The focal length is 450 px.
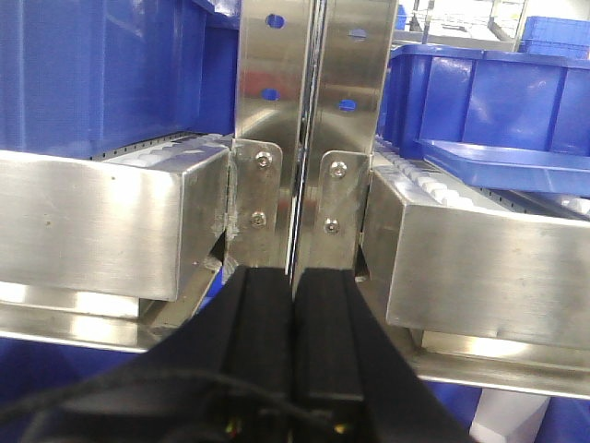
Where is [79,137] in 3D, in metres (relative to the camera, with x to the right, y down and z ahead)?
(-0.154, -0.048, 0.345)

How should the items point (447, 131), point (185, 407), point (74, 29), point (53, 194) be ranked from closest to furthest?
point (185, 407) < point (53, 194) < point (74, 29) < point (447, 131)

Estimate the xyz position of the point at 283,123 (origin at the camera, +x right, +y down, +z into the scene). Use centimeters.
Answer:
(-0.1, -5.7, 33.1)

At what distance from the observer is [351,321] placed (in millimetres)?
90

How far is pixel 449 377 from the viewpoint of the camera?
26.3 centimetres

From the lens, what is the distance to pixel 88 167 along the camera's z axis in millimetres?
222

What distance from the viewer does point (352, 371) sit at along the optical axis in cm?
7.5

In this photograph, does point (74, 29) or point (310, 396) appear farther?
point (74, 29)

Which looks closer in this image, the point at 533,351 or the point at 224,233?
the point at 533,351

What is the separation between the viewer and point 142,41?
44.4 cm

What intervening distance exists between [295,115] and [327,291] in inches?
9.34

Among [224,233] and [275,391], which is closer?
[275,391]

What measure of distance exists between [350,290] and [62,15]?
0.292 meters

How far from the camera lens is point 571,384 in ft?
0.885

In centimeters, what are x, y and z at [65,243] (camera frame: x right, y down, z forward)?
(-11.0, 2.1, 23.1)

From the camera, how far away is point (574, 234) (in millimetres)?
228

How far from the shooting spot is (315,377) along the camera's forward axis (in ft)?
0.241

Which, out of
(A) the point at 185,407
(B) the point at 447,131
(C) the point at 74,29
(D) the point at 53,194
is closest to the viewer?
(A) the point at 185,407

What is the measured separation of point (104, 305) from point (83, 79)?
0.175 m

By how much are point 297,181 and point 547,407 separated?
795mm

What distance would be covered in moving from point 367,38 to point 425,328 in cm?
20.0

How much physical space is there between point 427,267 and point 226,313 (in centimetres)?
17.1

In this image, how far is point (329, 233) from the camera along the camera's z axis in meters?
0.364
